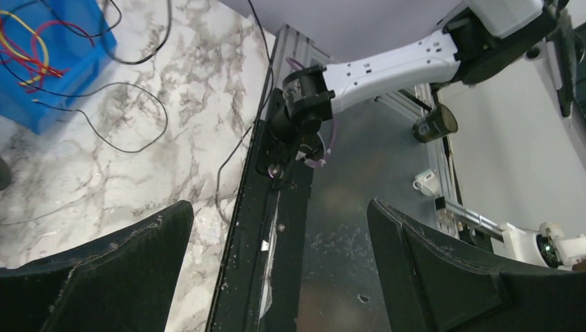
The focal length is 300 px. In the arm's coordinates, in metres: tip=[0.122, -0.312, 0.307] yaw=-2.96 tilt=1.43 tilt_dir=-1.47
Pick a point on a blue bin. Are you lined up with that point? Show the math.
Blue bin: at (23, 114)
Going straight down, the gripper lands at: (165, 289)
Offset right in the picture ~ -0.186 m
Offset up in the picture ~ 0.152 m
Picture right, in the arm's axes = (cos(yaw), sin(yaw)) = (cos(-2.96), sin(-2.96)) = (-0.984, -0.181)
Picture up, in the arm's axes = (-sin(yaw), cos(yaw)) = (0.181, -0.984)
Move = offset right * picture right + offset up * picture up = -0.186 * (-0.984, -0.181) + 0.152 * (0.181, -0.984) = (0.211, -0.116) m
New position = tip + move = (0.122, -0.312) + (0.211, -0.116) = (0.333, -0.428) m
Distance to move = sqrt(0.211**2 + (-0.116)**2) = 0.241 m
Lined up (within 0.02 m)? 0.241 >= 0.02, so no
